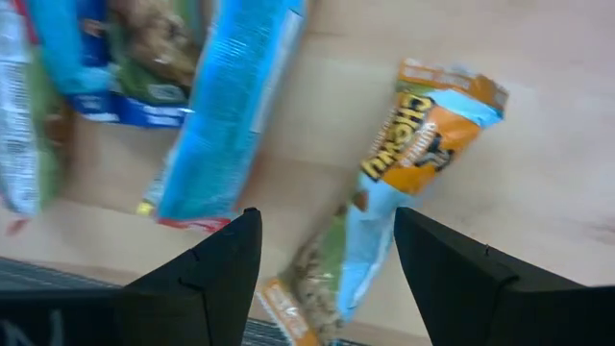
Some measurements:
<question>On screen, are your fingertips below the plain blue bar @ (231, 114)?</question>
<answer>Yes.</answer>
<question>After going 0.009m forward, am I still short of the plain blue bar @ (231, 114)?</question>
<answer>Yes.</answer>
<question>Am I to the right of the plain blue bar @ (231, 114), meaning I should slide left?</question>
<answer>Yes.</answer>
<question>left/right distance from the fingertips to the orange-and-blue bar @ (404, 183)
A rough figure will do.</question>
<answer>Right: 2cm.</answer>
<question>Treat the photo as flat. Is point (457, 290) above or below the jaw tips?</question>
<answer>Below.</answer>
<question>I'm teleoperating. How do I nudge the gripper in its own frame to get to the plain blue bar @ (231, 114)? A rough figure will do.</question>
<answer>Left: 4cm, up: 3cm and forward: 2cm.</answer>
